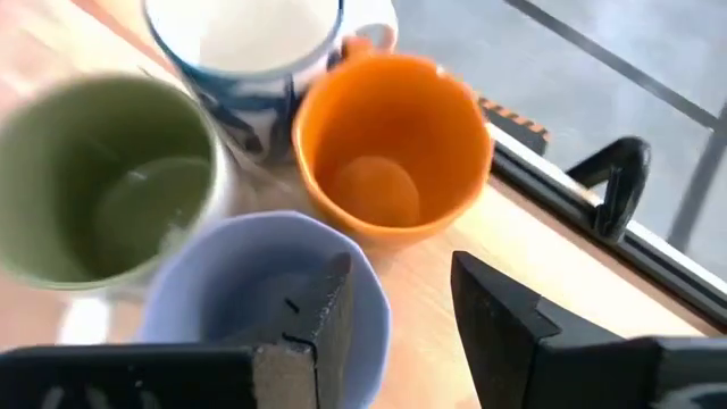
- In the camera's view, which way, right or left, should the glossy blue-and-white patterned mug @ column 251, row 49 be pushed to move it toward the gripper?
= right
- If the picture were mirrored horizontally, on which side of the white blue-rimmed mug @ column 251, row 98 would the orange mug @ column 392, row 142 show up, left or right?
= left
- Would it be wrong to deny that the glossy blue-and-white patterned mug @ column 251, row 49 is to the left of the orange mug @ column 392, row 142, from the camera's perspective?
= yes
